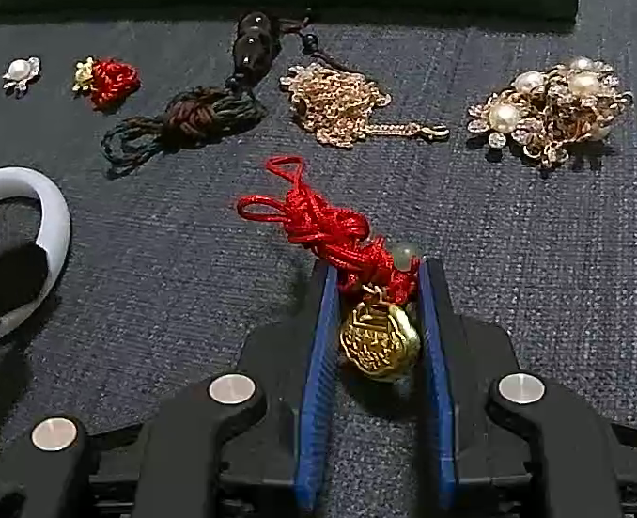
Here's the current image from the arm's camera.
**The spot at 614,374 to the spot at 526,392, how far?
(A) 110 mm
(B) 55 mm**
B

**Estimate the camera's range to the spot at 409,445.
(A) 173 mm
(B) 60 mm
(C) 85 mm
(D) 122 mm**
D

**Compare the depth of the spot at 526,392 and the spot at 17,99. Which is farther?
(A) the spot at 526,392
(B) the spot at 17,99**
B

